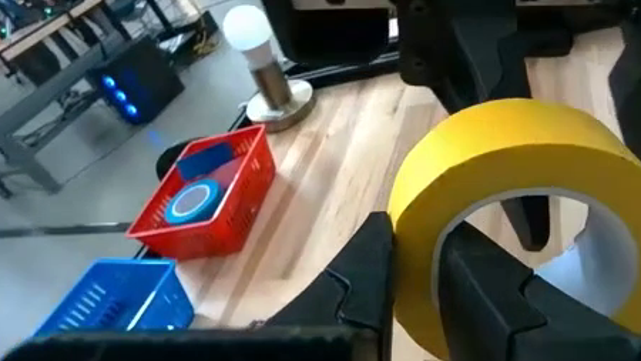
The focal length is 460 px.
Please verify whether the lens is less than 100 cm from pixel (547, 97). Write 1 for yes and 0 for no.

1

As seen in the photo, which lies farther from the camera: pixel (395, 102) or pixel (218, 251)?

pixel (395, 102)

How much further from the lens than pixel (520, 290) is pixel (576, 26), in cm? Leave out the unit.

7.9

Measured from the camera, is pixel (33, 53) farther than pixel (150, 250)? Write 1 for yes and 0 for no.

1

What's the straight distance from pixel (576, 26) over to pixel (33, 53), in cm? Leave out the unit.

394.0

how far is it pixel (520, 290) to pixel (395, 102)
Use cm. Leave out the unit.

50.4

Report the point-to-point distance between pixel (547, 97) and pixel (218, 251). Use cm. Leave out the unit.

36.2

